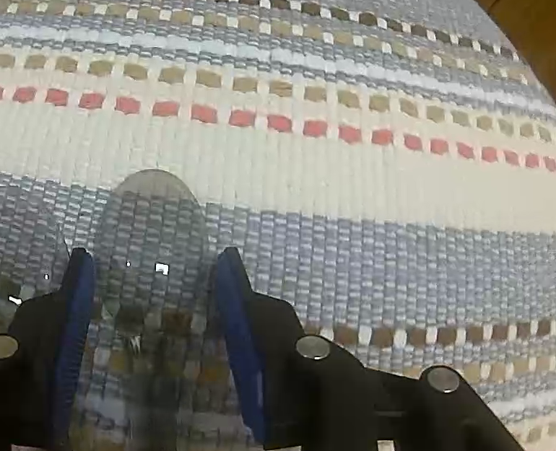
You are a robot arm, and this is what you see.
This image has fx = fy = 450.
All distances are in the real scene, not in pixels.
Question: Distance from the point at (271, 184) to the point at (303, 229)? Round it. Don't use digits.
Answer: Two centimetres

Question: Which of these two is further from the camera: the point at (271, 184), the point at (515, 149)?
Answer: The point at (515, 149)

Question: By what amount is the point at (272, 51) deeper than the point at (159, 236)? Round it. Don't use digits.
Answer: Three centimetres

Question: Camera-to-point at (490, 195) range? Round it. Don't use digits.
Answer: Sixteen centimetres

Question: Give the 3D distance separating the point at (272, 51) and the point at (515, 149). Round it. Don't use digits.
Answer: Eleven centimetres

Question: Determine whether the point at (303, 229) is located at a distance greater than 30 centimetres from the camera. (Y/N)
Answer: N

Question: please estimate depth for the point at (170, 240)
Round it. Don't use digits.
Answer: Thirteen centimetres

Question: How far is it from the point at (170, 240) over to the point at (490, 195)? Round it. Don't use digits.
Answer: Twelve centimetres

